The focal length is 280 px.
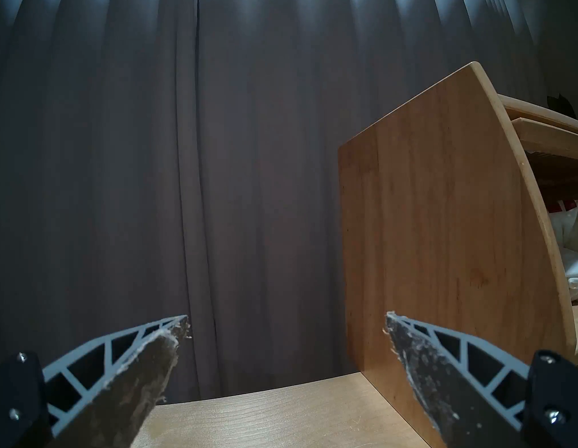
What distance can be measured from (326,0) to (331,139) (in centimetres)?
61.0

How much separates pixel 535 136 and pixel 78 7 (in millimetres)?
1417

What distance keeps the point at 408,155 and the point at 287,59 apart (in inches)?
36.08

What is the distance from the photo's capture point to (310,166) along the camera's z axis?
1.029 metres

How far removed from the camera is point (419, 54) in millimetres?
1135

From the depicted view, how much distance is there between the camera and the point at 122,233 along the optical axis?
864 millimetres

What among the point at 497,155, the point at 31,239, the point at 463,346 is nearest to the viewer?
the point at 463,346

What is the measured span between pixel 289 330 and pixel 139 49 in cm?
112.6

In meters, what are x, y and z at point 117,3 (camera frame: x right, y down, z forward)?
(-0.633, -0.825, 0.870)

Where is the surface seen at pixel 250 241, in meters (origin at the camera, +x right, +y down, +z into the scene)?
(-0.135, 0.059, 0.972)

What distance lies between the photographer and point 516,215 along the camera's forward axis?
178 mm

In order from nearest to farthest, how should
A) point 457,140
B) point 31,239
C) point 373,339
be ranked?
point 457,140
point 373,339
point 31,239

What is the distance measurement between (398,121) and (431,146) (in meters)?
0.067

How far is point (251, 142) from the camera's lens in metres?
0.990

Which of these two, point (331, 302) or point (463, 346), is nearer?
point (463, 346)

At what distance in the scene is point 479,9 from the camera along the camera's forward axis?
3.976ft

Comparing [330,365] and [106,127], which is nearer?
[106,127]

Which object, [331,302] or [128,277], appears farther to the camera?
[331,302]

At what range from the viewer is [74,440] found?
46 millimetres

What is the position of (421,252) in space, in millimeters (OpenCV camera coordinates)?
(141, 29, 286)

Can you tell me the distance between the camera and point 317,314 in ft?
3.303

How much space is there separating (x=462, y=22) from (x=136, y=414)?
5.882ft

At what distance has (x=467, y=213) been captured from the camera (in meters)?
0.225
